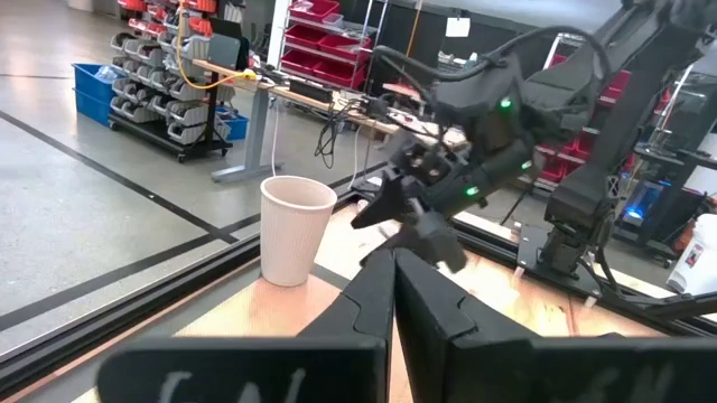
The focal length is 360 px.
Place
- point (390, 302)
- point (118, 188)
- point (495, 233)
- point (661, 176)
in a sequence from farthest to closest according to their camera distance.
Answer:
point (661, 176), point (118, 188), point (495, 233), point (390, 302)

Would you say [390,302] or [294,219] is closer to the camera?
[390,302]

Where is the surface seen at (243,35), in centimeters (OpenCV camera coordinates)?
(-77.0, -110.8, 235.3)

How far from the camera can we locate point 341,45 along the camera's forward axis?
14.581 ft

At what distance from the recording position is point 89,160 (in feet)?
8.04

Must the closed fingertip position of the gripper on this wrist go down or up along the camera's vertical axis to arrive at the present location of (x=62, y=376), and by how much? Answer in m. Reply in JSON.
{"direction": "down", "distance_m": 0.106}

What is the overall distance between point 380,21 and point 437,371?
15.691 ft

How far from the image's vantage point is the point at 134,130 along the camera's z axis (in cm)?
293.3

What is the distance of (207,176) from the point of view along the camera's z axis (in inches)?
105.94

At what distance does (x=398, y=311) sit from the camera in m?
0.09

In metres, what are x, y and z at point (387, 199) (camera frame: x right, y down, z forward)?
(0.031, -0.006, 0.440)

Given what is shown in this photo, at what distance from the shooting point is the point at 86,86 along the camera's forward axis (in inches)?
122.78

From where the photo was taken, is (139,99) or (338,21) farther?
(338,21)

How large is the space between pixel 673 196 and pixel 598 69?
3.74 meters

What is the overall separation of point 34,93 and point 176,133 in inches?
70.37

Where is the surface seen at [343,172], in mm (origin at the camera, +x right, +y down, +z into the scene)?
(-164, -286, 3259)

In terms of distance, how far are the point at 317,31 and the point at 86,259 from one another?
3.83 metres

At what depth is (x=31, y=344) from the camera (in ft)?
0.86

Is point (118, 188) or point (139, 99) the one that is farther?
point (139, 99)

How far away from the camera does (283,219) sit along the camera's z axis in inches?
14.64

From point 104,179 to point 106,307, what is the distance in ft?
7.93

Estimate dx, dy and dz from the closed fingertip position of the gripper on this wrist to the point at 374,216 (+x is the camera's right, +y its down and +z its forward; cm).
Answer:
(0.6, -0.5, 33.8)

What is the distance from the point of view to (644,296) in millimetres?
557

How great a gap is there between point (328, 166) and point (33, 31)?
15.407 ft

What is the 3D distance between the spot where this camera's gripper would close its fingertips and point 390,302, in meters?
0.04

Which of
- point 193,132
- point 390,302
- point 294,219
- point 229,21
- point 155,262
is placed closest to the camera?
point 390,302

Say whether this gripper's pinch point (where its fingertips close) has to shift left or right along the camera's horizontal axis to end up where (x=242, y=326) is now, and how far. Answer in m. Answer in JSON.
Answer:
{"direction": "left", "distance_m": 0.124}
